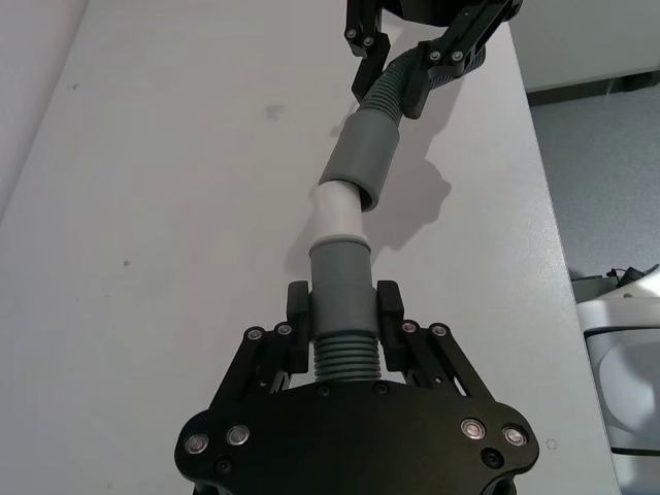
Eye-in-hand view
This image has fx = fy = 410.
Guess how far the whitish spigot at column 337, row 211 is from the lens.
16.8 centimetres
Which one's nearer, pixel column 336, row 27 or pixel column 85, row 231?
Pixel column 85, row 231
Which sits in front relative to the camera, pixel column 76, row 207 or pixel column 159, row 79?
Pixel column 76, row 207
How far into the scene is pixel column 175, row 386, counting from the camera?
24.9 centimetres
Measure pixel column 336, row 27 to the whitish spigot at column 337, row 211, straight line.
35.7 centimetres
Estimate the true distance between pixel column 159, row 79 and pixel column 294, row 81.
15.7 centimetres
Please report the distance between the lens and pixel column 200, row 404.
24.1 centimetres
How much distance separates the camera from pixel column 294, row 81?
40.1 centimetres
